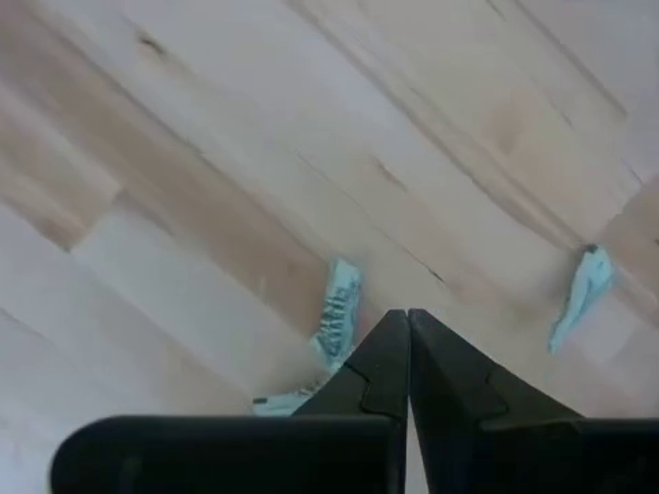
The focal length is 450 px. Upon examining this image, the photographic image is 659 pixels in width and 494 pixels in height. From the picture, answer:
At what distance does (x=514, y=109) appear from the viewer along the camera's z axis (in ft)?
0.659

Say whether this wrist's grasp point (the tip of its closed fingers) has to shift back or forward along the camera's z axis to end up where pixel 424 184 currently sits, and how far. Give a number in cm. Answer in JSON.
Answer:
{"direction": "forward", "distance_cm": 10.1}

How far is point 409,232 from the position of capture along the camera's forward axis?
0.213 m

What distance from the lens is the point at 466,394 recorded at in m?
0.063

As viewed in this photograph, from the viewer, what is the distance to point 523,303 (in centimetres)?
21.5

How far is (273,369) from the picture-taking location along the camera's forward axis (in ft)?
0.744

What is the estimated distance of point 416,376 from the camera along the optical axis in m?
0.085

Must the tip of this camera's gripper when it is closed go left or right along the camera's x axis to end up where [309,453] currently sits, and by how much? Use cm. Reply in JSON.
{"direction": "left", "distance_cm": 2.1}

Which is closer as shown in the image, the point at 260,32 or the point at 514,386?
the point at 514,386

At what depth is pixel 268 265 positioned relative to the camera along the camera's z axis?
0.219 m

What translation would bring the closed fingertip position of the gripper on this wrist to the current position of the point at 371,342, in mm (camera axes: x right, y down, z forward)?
(-11, -1, -24)

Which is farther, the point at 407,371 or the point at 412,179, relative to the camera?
the point at 412,179

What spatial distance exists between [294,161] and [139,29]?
90 millimetres

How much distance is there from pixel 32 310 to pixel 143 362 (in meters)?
0.059

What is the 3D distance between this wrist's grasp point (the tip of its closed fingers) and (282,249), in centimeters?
11.8

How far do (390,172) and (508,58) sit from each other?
7.5cm

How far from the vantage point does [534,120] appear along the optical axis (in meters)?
0.201

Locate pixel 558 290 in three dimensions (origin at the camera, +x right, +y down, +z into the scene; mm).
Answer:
(115, 22, 213)

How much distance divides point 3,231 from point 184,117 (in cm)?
10.4

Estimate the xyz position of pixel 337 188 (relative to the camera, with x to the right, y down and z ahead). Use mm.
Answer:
(4, -28, 211)

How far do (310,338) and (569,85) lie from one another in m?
0.173

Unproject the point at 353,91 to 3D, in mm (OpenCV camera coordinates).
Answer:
(12, -72, 204)

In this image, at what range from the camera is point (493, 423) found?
55 mm

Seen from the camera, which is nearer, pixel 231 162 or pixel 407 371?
pixel 407 371

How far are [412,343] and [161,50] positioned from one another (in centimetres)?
18.6
